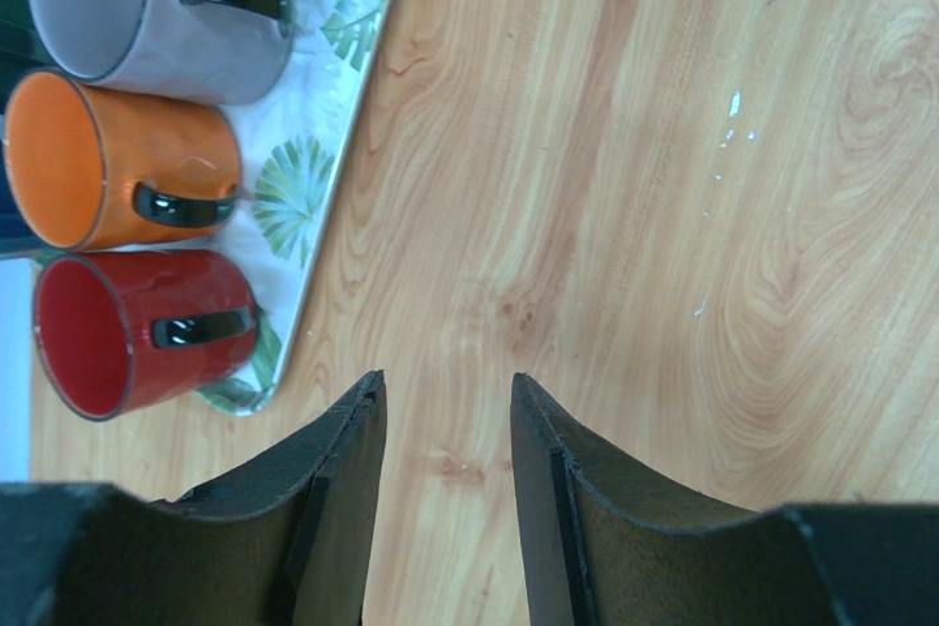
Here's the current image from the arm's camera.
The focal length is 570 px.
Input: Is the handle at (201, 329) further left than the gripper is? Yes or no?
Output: yes
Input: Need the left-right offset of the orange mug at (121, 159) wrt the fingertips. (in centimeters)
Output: 15.1 cm left
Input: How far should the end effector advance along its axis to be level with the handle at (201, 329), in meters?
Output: 0.087 m
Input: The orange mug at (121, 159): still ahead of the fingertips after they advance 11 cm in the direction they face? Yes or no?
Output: yes
